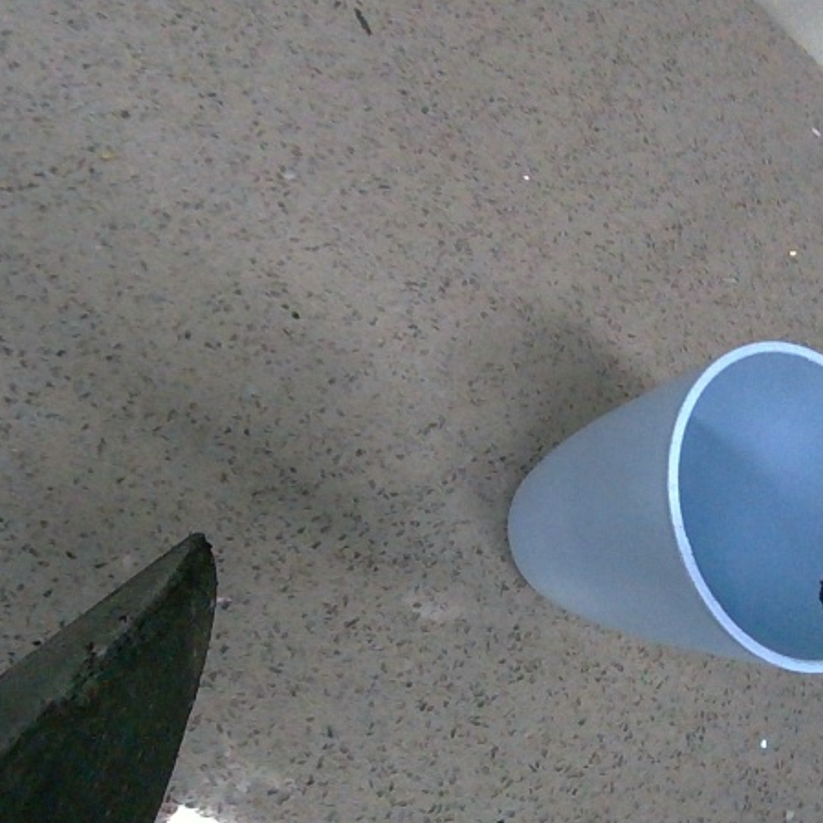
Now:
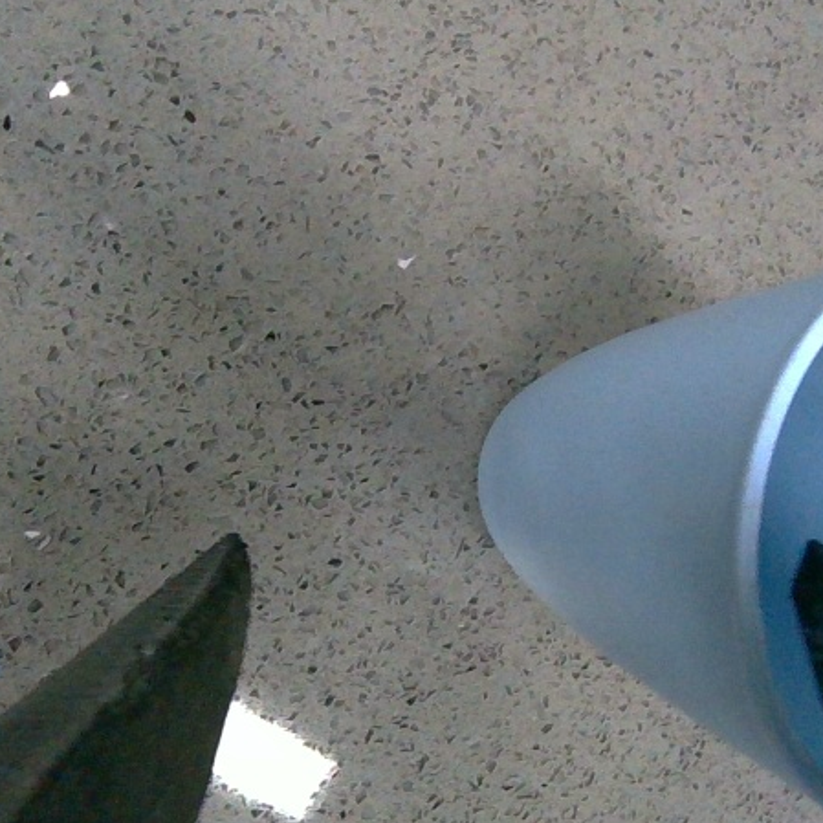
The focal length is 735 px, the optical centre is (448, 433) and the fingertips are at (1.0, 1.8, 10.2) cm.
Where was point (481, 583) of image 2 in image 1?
[519, 614]
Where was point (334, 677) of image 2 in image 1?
[424, 689]
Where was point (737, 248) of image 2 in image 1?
[671, 356]
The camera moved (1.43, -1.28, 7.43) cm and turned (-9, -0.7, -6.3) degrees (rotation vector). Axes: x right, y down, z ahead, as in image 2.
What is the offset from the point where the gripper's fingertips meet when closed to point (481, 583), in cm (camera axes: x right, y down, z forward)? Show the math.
Match in image 1: (519, 614)
Lens distortion: small
With the camera's turn undone = (519, 614) rotated by (9, 0.7, 6.3) degrees = (513, 502)
Shift in y = 502 - 583 = -81 px
Pixels from centre = 502 - 433 = 69 px
Depth = (focal length * move down - pixels from centre * move ahead) / shift = (735 * (-1.28) - 69 * 7.43) / (-81) = (-940.8 - 512.67) / (-81) = -1453.47 / (-81) = 17.9 cm
Right of the camera = (x - centre x) * depth / focal length = (481 - 448) * 17.9 / 735 = 0.8 cm
Down from the camera = (y - centre y) * depth / focal length = (583 - 433) * 17.9 / 735 = 3.7 cm
Offset = (right, down, depth) - fingertips = (0.8, 3.7, 17.9) - (1.0, 1.8, 10.2) = (-0.2, 1.9, 7.7) cm
Between the fingers? no
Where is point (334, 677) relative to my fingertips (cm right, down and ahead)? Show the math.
Match in image 1: (424, 689)
Lens distortion: small
With the camera's turn undone = (424, 689) rotated by (9, 0.7, 6.3) degrees = (413, 562)
Shift in y = 562 - 677 = -115 px
Pixels from centre = 562 - 433 = 129 px
Depth = (focal length * move down - pixels from centre * move ahead) / shift = (735 * (-1.28) - 129 * 7.43) / (-115) = (-940.8 - 958.47) / (-115) = -1899.27 / (-115) = 16.5 cm
Right of the camera = (x - centre x) * depth / focal length = (334 - 448) * 16.5 / 735 = -2.6 cm
Down from the camera = (y - centre y) * depth / focal length = (677 - 433) * 16.5 / 735 = 5.5 cm
Offset = (right, down, depth) - fingertips = (-2.6, 5.5, 16.5) - (1.0, 1.8, 10.2) = (-3.6, 3.7, 6.3) cm
Between the fingers? no
